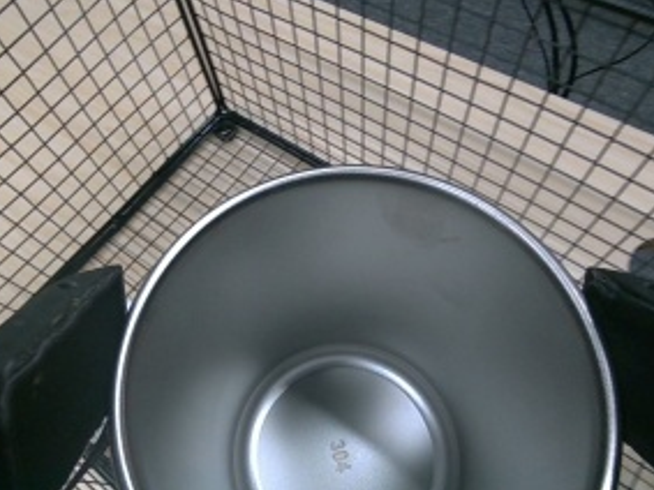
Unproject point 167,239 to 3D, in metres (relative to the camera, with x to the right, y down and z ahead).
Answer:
(-0.096, -0.003, 0.298)

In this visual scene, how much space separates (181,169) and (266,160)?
0.055 metres

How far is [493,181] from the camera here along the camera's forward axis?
30.4 cm

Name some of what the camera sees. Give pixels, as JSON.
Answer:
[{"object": "stainless steel cup", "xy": [350, 440]}]

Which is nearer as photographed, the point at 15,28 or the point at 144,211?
the point at 144,211

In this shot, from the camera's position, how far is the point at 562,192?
11.67 inches

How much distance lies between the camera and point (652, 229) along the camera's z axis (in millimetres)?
284

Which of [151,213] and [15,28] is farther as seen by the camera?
[15,28]

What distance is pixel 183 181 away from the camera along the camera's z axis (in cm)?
31.6

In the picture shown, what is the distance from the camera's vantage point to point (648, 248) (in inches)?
11.02

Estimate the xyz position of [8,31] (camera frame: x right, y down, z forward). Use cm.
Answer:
(-25.5, -17.1, 39.2)

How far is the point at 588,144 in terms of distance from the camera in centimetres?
31.2

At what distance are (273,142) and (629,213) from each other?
0.212 meters

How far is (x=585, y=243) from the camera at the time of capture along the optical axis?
11.12 inches

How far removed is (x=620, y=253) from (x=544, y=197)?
5.0cm

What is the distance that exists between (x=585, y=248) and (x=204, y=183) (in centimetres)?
22.5

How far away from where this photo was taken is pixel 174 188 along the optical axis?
31.4cm
